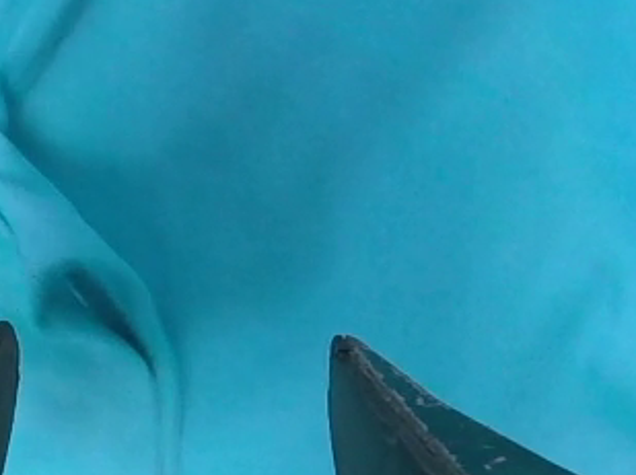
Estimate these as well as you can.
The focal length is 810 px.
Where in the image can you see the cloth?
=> (476, 66)
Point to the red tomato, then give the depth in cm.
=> no red tomato visible
